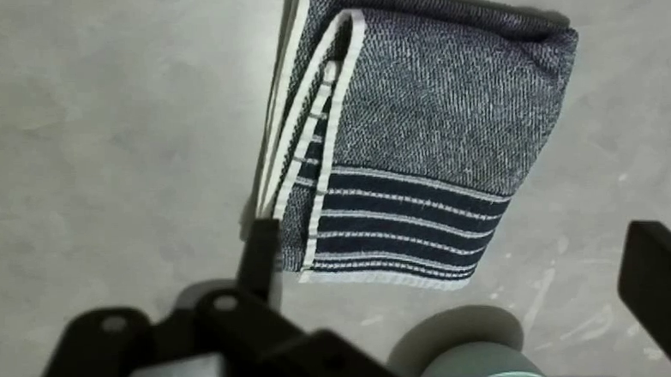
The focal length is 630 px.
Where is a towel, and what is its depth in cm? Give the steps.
Location: (440, 109)
Endpoints: (266, 112), (534, 162)
Apparent span = √((534 - 266)² + (162 - 112)²) = 273 px
Physical span ≈ 21.3 cm
Distance from the camera = focal length · physical span / apparent span = 630 · 21.3 / 273 = 49.2 cm
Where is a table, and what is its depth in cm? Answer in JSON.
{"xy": [4, 117], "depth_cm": 44.4}
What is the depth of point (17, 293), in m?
0.53
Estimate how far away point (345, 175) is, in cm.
47.8
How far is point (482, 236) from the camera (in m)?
0.54
